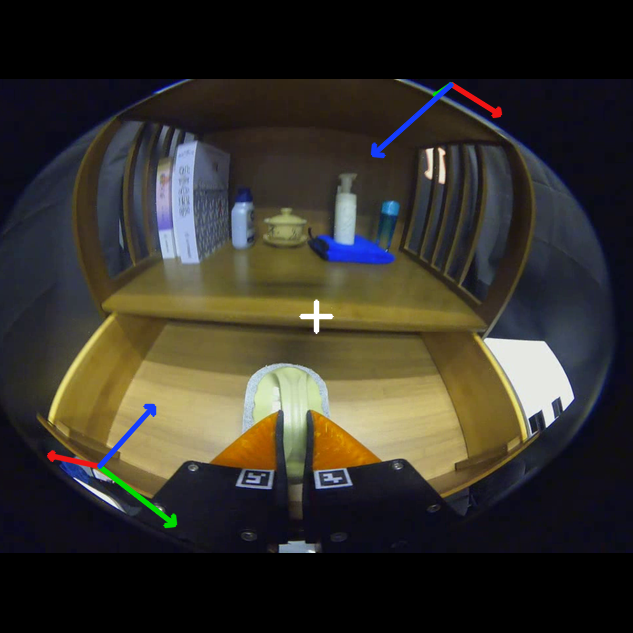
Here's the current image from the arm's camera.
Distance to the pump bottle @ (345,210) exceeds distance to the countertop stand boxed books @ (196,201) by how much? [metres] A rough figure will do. 0.14
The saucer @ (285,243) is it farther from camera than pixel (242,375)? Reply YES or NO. YES.
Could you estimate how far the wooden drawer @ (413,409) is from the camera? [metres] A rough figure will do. 0.25
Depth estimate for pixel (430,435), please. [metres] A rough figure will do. 0.21
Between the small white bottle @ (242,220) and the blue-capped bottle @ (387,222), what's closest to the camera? small white bottle
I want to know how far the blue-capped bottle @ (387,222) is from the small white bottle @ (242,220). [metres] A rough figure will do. 0.28
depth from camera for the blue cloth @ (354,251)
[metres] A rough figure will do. 0.36
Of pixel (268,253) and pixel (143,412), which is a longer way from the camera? pixel (268,253)
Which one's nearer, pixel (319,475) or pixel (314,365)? pixel (319,475)
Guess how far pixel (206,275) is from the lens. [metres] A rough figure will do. 0.26
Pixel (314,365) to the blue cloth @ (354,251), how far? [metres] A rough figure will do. 0.23
